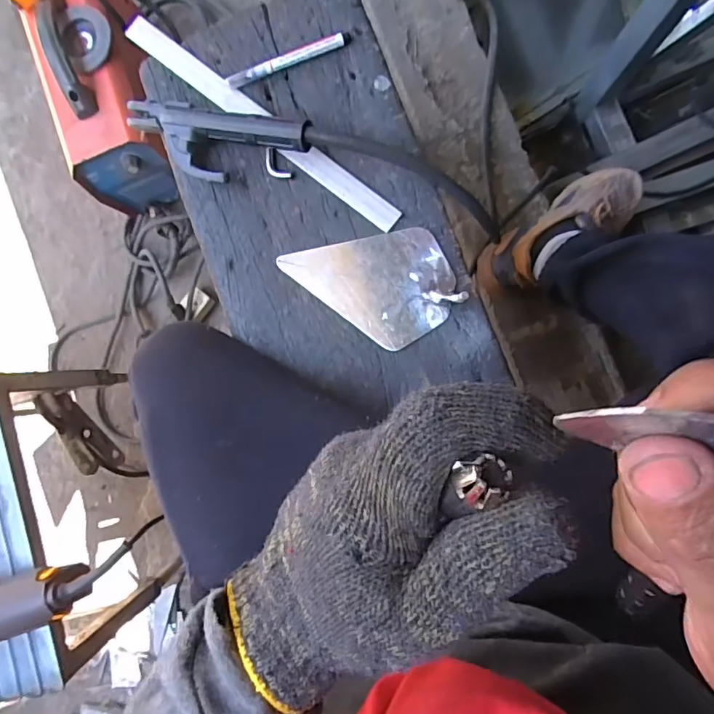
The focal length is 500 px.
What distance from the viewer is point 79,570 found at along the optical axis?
51.1 cm

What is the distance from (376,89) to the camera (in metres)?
0.513

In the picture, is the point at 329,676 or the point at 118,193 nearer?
the point at 329,676

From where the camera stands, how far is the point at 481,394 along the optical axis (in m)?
0.169

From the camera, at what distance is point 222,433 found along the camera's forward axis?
0.435 metres

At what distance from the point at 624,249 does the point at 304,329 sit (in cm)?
37.6

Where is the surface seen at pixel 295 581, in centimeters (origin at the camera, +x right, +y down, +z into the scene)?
(-2.4, 8.7, 19.6)

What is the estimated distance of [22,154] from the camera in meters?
0.978

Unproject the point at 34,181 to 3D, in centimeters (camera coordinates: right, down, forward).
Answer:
(-62.7, -34.1, 97.7)

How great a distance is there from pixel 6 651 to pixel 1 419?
0.247 m

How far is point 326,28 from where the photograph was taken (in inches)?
20.45

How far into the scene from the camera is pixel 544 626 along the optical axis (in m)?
0.330

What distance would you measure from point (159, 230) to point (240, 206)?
0.456m

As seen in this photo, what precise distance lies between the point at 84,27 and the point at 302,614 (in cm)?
86.0

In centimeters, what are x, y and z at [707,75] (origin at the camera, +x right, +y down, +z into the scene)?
(77.9, -62.7, 111.9)

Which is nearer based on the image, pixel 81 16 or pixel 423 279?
pixel 423 279

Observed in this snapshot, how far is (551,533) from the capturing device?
0.154 m

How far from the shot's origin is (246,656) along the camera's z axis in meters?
0.206

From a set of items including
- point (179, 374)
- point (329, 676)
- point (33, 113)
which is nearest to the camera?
point (329, 676)

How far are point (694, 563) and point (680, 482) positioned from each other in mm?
22

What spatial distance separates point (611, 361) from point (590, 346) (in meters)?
0.044

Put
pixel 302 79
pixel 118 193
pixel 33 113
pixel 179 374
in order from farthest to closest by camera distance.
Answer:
1. pixel 33 113
2. pixel 118 193
3. pixel 302 79
4. pixel 179 374

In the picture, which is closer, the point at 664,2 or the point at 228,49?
the point at 228,49
